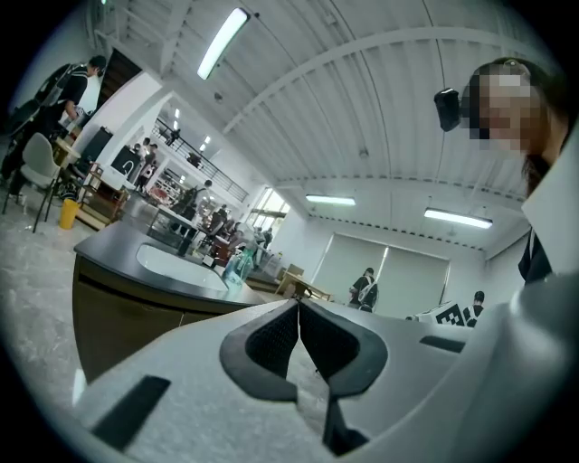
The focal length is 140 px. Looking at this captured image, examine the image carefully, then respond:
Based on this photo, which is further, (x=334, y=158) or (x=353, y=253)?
(x=353, y=253)

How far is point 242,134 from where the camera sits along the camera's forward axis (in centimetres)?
251.2

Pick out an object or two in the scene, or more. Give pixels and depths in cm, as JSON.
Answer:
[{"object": "bottle", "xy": [239, 265], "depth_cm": 76.1}]

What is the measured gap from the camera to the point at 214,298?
455 millimetres

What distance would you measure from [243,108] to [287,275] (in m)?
4.068

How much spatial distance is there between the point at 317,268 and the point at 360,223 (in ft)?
6.270

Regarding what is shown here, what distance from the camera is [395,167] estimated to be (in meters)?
1.687

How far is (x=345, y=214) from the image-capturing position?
384.2 cm

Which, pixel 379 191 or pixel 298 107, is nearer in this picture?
pixel 298 107

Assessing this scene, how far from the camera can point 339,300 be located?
139.38 inches

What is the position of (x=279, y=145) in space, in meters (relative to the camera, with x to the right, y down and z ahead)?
(-0.290, -1.713, 2.445)

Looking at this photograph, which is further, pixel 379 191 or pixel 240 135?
pixel 240 135

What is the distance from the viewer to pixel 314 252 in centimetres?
447.7

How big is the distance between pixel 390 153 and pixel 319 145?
1118mm

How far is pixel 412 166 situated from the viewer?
148.8 cm

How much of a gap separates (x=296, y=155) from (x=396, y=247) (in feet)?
11.167

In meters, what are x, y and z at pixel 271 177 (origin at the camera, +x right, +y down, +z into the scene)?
(-0.597, -1.466, 3.572)

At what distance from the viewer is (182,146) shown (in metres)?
5.314
